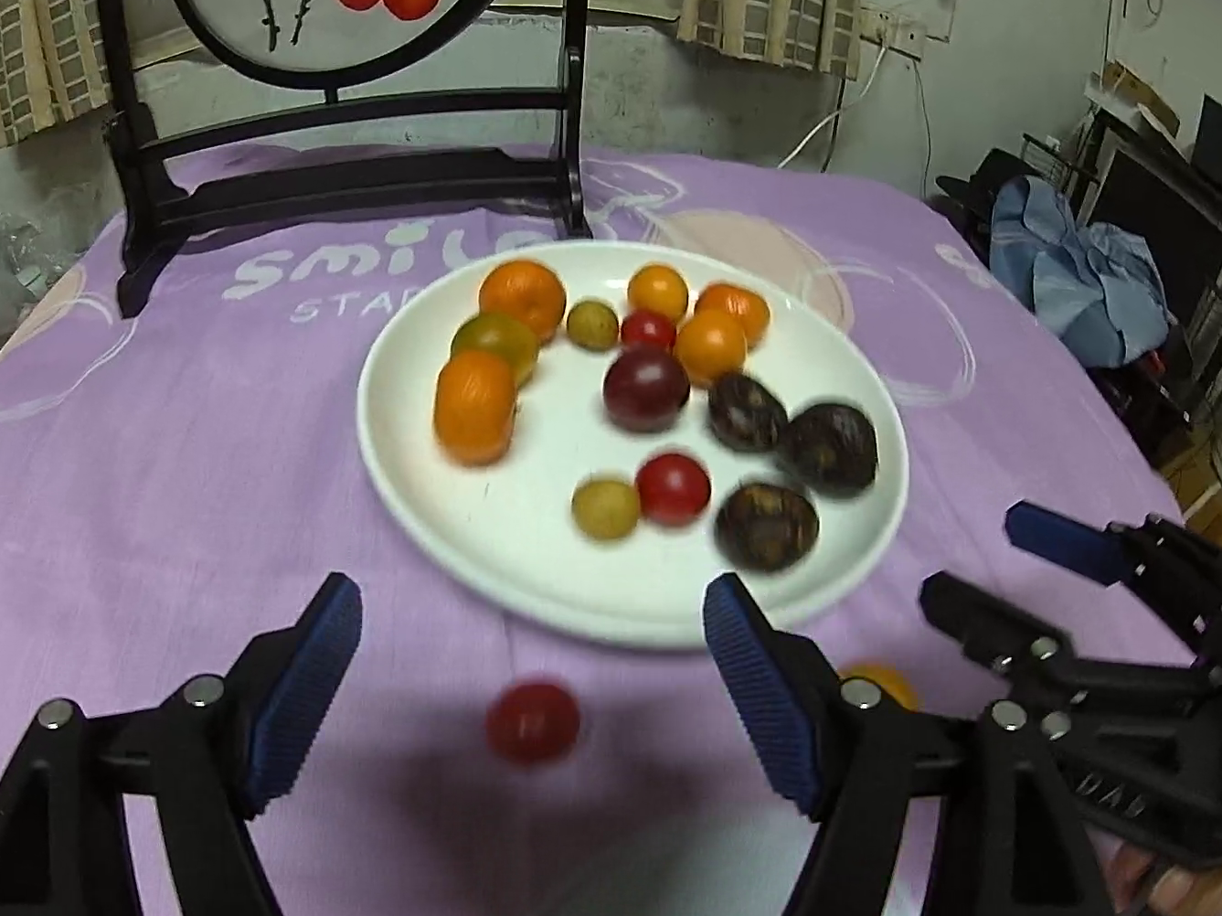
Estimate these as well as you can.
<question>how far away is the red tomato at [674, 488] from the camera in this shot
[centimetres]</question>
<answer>Approximately 20.9 cm</answer>
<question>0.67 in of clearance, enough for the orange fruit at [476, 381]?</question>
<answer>No</answer>
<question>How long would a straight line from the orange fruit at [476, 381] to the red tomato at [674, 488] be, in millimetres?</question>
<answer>Approximately 88 mm</answer>
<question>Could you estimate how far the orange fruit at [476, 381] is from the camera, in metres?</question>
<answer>Approximately 0.223 m</answer>
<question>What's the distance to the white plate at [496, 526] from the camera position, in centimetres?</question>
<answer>Approximately 22.2 cm</answer>
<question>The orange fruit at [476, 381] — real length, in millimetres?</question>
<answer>Approximately 47 mm</answer>
